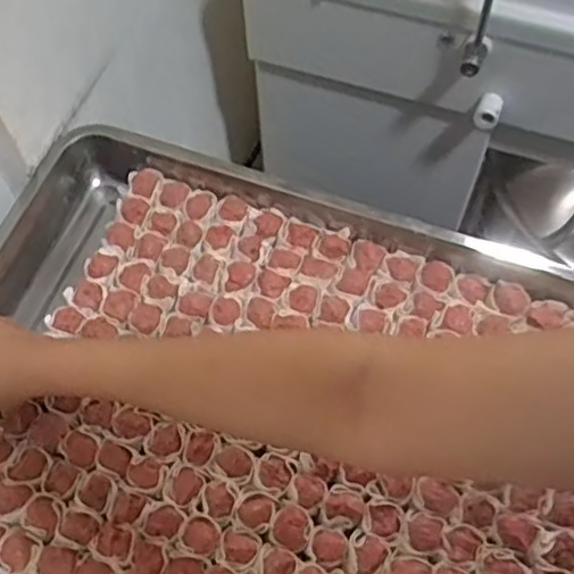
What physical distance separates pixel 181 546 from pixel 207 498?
0.04 metres

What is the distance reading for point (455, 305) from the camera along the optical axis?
0.57 meters

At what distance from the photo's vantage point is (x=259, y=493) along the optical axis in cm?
50.1

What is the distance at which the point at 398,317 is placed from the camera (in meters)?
0.56

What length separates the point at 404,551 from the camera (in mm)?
479

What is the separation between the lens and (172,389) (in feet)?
1.35

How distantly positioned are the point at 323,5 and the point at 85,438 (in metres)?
0.46

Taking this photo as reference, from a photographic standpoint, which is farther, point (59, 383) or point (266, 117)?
point (266, 117)

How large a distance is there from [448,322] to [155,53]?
420 millimetres

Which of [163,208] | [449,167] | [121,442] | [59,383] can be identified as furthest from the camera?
[449,167]

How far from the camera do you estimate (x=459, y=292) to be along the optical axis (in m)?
0.57

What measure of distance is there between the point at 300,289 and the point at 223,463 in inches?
6.16

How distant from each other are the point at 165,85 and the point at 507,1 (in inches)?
13.49

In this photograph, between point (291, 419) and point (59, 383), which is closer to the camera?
point (291, 419)

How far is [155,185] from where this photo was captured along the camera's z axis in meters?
0.63

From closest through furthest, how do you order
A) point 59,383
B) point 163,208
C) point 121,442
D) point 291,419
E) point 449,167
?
1. point 291,419
2. point 59,383
3. point 121,442
4. point 163,208
5. point 449,167

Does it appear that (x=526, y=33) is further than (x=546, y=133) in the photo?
No

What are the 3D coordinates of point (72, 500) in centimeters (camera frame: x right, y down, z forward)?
(-15.8, 15.7, 49.8)

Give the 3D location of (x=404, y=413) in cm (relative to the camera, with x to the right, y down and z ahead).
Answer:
(5.7, 6.2, 34.1)

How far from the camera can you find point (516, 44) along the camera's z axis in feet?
2.19

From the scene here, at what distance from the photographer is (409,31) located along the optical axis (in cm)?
69.9

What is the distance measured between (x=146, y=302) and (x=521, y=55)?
40.1 cm

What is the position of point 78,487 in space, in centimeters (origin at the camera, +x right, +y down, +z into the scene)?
(-15.4, 14.8, 50.3)
